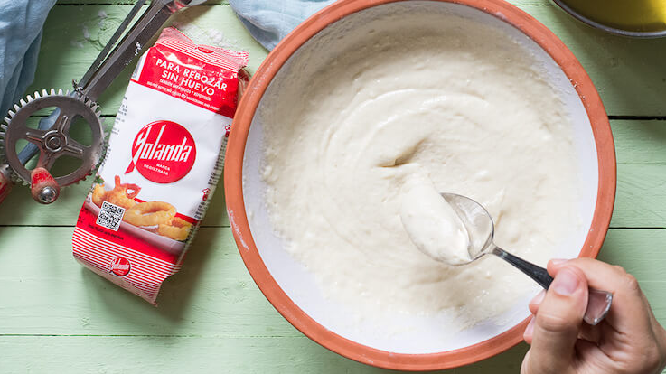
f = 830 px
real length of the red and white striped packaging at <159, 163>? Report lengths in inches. 7.1 in
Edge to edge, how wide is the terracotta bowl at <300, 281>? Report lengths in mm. 258 mm
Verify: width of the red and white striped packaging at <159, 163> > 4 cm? yes
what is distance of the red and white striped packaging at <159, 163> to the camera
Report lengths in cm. 59.7 cm
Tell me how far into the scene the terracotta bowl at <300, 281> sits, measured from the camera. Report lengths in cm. 59.3 cm
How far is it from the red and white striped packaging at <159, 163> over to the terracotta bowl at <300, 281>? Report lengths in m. 0.132 m
